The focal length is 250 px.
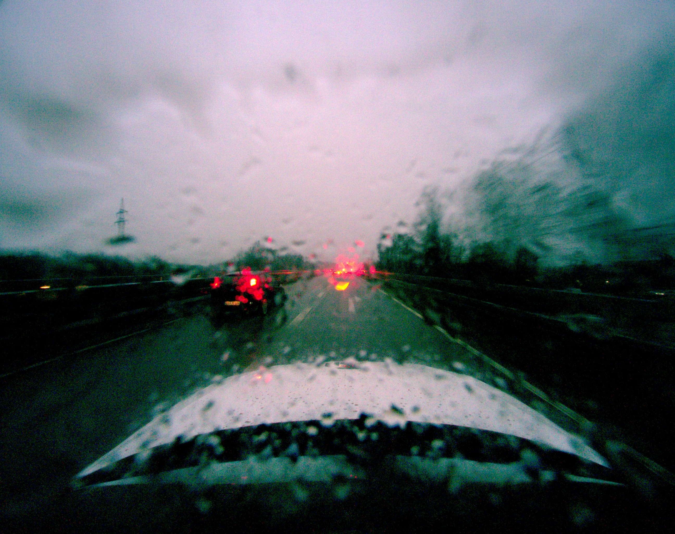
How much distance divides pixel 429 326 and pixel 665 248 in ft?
20.7

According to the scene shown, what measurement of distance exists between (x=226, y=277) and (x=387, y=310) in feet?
16.6

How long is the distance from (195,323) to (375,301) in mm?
6991

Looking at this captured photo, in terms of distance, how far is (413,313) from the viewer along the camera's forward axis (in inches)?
339

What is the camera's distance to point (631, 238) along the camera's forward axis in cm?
604

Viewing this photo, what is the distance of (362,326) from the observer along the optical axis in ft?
21.9

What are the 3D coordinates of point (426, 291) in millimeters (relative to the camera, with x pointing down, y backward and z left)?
(1007, -10012, -3323)

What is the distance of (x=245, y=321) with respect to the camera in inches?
261

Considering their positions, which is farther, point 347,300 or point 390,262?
point 390,262

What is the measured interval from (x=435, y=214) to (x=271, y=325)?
1688cm

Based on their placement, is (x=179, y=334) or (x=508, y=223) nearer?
(x=179, y=334)

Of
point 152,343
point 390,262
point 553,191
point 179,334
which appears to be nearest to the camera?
point 152,343

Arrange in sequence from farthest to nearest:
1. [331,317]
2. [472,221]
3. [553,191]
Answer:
1. [472,221]
2. [553,191]
3. [331,317]

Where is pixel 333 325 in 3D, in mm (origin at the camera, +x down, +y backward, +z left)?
(1558, -6655, 233)

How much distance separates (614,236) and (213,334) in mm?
10369

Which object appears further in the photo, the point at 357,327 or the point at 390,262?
the point at 390,262

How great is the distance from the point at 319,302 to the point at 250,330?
475 centimetres

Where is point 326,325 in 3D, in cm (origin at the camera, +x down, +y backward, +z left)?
(155, -659, 40)

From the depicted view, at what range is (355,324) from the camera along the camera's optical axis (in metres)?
6.69

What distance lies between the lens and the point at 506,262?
11351 mm

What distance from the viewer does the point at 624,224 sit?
720 centimetres

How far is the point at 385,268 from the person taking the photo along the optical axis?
139ft

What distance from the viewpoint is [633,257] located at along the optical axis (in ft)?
23.4
